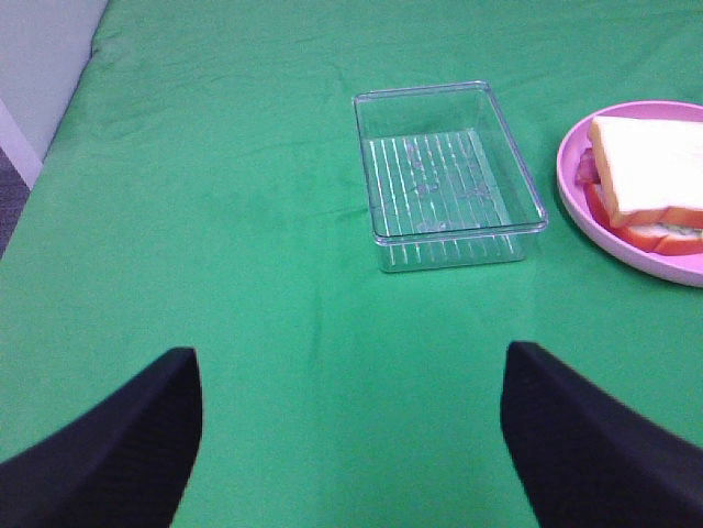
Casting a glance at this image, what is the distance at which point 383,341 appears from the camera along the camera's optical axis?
15.80 inches

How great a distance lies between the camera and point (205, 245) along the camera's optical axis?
1.542 ft

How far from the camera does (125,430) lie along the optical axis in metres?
0.08

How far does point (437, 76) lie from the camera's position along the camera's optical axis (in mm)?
623

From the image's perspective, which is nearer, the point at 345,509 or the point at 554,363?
the point at 554,363

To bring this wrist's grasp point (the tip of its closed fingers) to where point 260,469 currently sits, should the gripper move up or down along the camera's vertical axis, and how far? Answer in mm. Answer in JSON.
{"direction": "down", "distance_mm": 113}

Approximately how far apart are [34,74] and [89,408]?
1.212 feet

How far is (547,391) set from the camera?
0.10 m

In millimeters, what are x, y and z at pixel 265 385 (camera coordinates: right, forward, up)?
(-59, 383, -102)

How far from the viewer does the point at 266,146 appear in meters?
0.55

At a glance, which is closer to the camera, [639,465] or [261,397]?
[639,465]

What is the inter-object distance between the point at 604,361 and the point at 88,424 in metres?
0.38

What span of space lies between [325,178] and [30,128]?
0.30m

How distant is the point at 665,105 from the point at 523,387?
51.1cm

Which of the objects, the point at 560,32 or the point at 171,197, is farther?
the point at 560,32

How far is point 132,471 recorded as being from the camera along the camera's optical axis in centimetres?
8.6

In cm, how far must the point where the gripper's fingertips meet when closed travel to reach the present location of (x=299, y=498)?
25.0

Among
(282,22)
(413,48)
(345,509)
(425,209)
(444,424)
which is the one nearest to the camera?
(345,509)

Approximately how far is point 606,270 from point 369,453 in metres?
0.24

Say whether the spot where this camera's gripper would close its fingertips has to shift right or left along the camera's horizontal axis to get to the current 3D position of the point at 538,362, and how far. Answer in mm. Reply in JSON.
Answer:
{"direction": "right", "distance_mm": 37}

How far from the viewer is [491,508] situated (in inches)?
12.83

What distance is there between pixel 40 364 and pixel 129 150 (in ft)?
0.79

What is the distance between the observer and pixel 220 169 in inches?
21.02

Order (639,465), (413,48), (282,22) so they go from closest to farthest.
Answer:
1. (639,465)
2. (413,48)
3. (282,22)

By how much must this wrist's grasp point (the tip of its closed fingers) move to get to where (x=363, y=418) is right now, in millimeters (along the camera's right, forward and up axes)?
(9, 244, -88)

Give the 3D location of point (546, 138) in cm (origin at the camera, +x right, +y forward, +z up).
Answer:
(19.7, 54.4, 10.2)

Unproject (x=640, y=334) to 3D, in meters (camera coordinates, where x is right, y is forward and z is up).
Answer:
(0.211, 0.397, -0.069)
